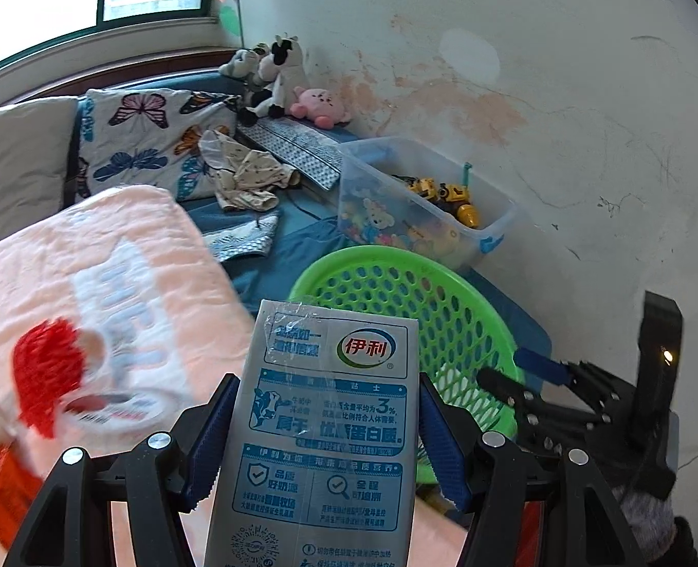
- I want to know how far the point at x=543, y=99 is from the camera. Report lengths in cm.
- 59.0 cm.
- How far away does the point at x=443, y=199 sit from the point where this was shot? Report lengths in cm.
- 79.7 cm.
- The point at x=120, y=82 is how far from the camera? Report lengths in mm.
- 887 mm.
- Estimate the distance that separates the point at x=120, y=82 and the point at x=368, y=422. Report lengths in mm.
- 1560 mm.
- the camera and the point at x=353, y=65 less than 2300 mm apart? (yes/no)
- Yes.
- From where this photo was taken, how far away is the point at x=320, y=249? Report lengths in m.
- 0.832 m.
